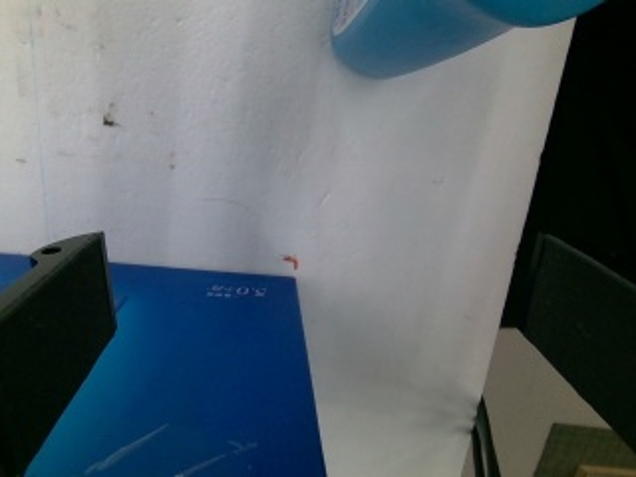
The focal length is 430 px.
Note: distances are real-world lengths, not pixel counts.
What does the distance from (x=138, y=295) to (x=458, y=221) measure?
19.6 centimetres

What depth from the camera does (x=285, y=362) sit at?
0.596 ft

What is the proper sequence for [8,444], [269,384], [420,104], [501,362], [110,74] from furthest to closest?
[501,362] → [420,104] → [110,74] → [269,384] → [8,444]

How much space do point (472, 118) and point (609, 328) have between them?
20.5 cm

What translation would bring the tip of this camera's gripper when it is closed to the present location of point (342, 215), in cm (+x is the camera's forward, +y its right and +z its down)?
(15.5, 1.6, -2.2)

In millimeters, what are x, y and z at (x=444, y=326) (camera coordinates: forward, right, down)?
(300, 84, 60)

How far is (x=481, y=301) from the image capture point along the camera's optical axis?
298 millimetres

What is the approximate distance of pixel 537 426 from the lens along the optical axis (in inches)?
44.72

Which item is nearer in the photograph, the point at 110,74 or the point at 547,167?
the point at 110,74

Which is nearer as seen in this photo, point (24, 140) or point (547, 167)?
point (24, 140)

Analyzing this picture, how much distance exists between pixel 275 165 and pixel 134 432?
16.5 cm

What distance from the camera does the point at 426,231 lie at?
27.9cm

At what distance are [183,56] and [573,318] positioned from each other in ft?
0.73

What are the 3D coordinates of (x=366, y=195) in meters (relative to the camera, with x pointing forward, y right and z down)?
(0.267, 0.029, -0.026)

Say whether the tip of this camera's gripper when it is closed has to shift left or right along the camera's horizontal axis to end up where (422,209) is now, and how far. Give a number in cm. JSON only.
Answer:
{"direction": "right", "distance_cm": 6.5}

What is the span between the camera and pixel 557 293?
0.306ft

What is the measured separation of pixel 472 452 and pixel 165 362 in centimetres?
26.6

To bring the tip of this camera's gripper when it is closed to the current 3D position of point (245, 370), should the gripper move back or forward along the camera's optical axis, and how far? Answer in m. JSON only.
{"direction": "forward", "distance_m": 0.058}

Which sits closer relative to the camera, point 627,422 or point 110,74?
point 627,422

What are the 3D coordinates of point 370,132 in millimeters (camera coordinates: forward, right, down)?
(256, 30, -62)

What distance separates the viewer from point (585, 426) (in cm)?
114.7

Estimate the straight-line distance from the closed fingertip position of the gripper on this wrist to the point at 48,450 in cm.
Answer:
9.5

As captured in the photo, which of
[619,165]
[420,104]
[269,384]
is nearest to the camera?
[269,384]

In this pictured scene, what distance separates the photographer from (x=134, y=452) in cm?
12.4

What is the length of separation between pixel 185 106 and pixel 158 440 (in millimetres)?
178

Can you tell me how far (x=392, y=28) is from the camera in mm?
145

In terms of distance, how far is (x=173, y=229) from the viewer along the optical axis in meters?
0.26
